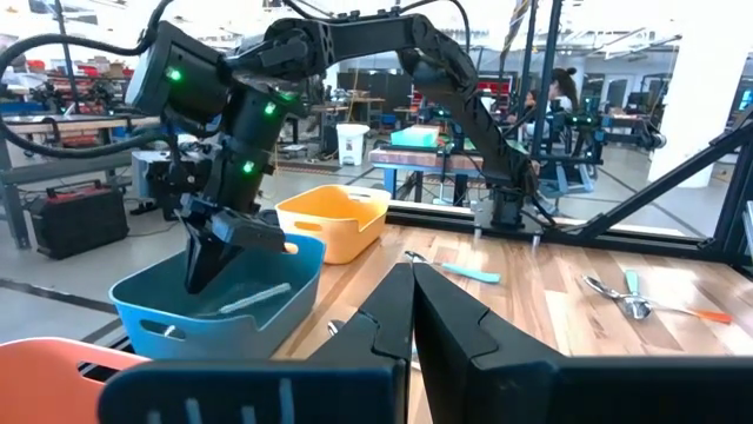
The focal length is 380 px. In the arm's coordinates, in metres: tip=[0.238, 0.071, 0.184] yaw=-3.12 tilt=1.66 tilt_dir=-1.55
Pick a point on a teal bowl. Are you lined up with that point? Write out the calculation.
Teal bowl: pixel (218, 309)
Where the gripper would land if lowered vertically: below the image
Offset right in the image: about -0.197 m
Offset up in the image: about 0.304 m
Image right, in the arm's axes = (cos(yaw), sin(yaw)) = (cos(-3.12), sin(-3.12)) = (-1.000, -0.022)
Image up, in the arm's axes = (-sin(yaw), cos(yaw)) = (0.022, -1.000)
Move = offset right * image right + offset up * image up = -0.197 * (-1.000, -0.022) + 0.304 * (0.022, -1.000) = (0.204, -0.300) m
Target = tip + move = (0.238, 0.071) + (0.204, -0.300) = (0.442, -0.229) m
Length of the move = sqrt(0.204^2 + (-0.300)^2) = 0.363 m
Lined up (within 0.02 m)? 0.363 >= 0.02, so no
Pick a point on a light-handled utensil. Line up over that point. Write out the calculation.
Light-handled utensil: pixel (254, 298)
Where the gripper would land if lowered vertically: below the image
Offset right in the image: about -0.159 m
Offset up in the image: about 0.324 m
Image right, in the arm's axes = (cos(yaw), sin(yaw)) = (cos(-3.12), sin(-3.12)) = (-1.000, -0.022)
Image up, in the arm's axes = (-sin(yaw), cos(yaw)) = (0.022, -1.000)
Move = offset right * image right + offset up * image up = -0.159 * (-1.000, -0.022) + 0.324 * (0.022, -1.000) = (0.166, -0.321) m
Target = tip + move = (0.238, 0.071) + (0.166, -0.321) = (0.404, -0.250) m
Length of the move = sqrt(0.166^2 + (-0.321)^2) = 0.361 m
Already lined up (within 0.02 m)? 0.361 >= 0.02, so no
